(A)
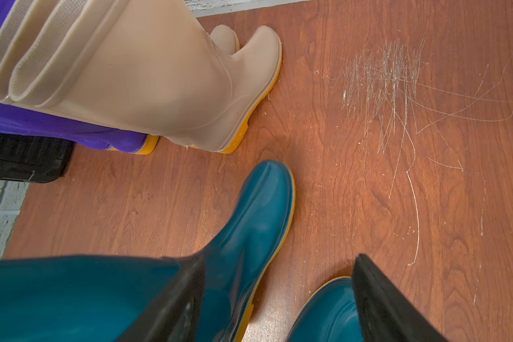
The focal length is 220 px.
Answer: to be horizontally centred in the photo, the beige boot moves right.
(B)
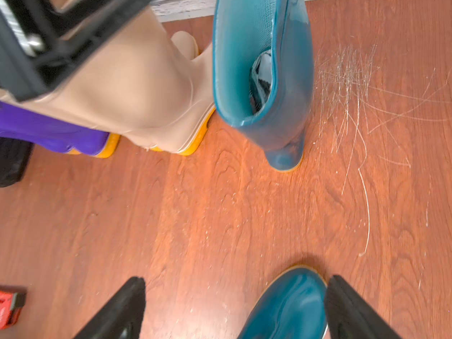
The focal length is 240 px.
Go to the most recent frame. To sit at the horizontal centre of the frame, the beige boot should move right.
